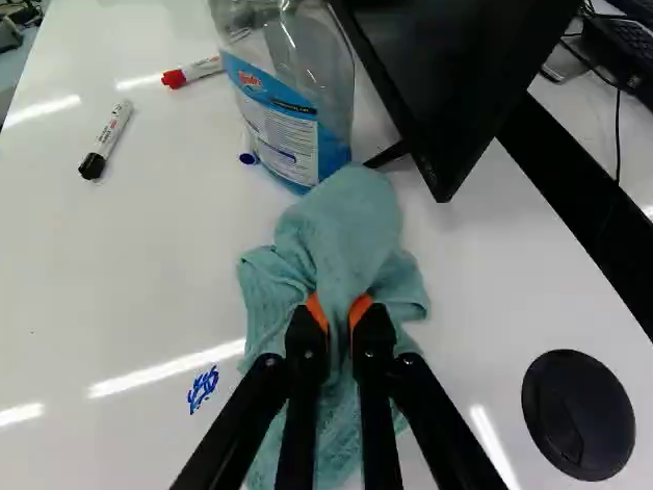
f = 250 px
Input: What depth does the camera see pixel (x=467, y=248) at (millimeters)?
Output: 231 millimeters.
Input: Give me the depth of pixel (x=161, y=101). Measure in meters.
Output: 0.331 meters.
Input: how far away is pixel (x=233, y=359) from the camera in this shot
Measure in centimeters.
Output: 19.4 centimeters.
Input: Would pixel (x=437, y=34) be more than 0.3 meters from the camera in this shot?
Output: No.
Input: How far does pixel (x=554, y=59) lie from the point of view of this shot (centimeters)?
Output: 33.4 centimeters.
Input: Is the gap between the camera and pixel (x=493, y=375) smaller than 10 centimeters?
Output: No.
